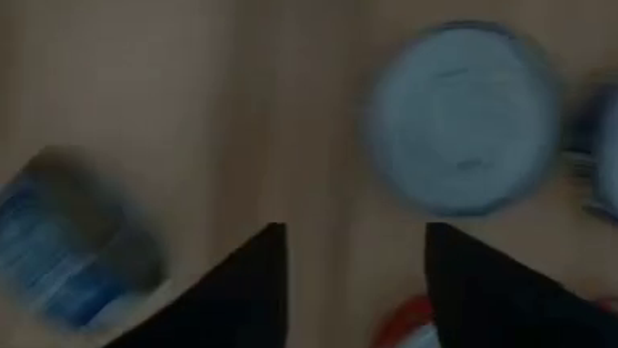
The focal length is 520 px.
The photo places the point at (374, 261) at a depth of 10.5 inches.
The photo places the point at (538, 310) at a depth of 2.7 inches.
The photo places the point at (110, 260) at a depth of 8.9 inches.
